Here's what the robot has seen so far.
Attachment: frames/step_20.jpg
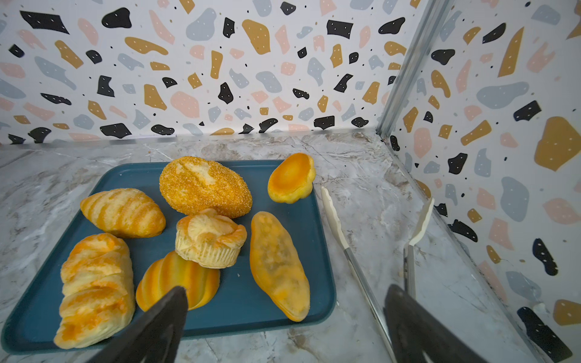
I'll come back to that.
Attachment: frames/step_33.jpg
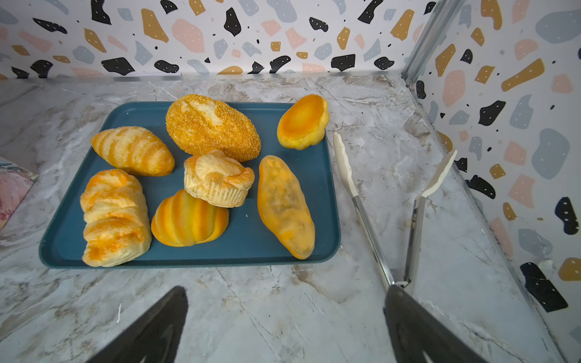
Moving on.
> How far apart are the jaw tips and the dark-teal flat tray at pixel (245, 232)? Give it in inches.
Around 8 in, I'd say.
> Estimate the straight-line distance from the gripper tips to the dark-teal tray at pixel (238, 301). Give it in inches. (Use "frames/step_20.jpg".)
roughly 8 in
